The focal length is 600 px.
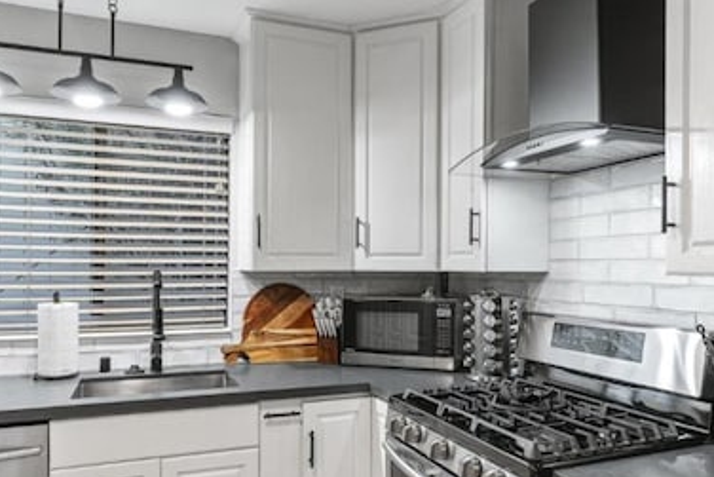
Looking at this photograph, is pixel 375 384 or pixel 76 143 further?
pixel 76 143

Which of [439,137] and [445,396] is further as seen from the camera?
[439,137]

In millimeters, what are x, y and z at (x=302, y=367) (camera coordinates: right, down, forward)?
(-241, 578, 2622)

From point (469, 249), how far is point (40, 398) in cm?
170

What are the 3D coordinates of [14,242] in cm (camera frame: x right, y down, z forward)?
(-148, 2, 257)

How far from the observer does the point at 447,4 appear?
2.59 metres

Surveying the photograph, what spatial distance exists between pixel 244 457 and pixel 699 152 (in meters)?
1.74

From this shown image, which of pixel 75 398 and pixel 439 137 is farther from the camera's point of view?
pixel 439 137

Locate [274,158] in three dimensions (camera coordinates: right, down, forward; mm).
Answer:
(-367, -350, 2663)

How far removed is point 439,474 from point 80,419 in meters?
1.19

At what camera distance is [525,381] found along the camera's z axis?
2153 millimetres

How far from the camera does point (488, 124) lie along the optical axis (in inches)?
93.5

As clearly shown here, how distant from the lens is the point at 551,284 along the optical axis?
245 centimetres

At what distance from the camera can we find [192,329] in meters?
2.80

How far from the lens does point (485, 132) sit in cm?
237

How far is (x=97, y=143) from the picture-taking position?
274cm

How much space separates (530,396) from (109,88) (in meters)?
1.99

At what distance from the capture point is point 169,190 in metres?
2.84

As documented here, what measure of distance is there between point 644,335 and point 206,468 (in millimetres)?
1546

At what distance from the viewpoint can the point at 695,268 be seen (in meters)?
1.42

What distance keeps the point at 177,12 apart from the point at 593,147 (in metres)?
1.85
